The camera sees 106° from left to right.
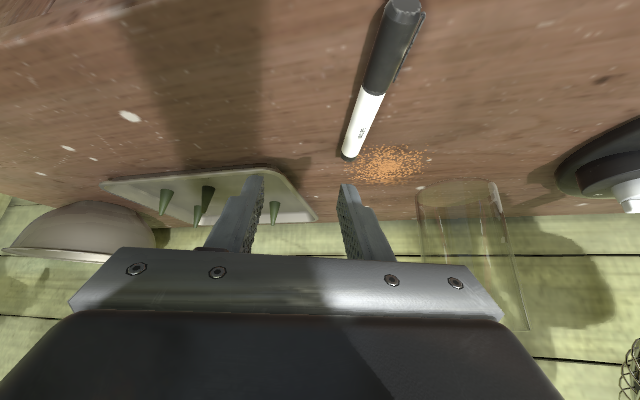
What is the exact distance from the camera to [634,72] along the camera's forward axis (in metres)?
0.15

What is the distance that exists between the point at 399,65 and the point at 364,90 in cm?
2.4

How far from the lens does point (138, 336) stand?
5.0 centimetres

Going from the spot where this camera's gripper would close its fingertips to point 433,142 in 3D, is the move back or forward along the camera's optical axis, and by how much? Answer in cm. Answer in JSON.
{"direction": "forward", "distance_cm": 6.8}

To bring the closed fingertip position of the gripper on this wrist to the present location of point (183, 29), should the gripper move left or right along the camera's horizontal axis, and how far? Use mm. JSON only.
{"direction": "left", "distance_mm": 66}

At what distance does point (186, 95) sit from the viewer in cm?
18.6

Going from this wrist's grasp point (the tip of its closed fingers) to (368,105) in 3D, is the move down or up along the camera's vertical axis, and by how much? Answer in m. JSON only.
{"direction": "up", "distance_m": 0.060}

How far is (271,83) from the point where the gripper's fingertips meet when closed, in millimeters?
81

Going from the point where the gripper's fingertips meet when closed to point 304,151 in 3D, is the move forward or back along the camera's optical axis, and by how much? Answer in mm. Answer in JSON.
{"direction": "forward", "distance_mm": 90}

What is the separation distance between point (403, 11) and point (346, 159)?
0.13 m

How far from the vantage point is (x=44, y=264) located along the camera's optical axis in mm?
653

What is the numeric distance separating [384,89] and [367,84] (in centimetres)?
1.1

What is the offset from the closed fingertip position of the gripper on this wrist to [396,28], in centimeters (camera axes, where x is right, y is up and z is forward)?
(4.9, 7.8, -4.6)

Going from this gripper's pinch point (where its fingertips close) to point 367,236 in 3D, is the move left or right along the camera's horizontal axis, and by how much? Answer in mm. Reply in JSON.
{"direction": "right", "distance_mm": 34}

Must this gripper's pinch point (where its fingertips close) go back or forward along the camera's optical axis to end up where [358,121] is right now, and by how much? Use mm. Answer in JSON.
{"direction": "forward", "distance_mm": 20}

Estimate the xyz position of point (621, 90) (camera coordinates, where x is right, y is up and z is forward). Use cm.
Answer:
(20.8, 7.5, 16.8)

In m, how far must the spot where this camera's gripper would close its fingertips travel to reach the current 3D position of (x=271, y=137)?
0.10

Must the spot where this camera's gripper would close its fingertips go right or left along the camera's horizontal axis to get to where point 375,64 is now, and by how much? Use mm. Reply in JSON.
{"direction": "right", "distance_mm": 44}

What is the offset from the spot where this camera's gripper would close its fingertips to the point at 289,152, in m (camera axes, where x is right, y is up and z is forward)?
(-0.020, 0.045, 0.093)

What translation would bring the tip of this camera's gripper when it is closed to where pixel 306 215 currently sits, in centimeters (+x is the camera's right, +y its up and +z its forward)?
(-1.2, -3.2, 27.1)
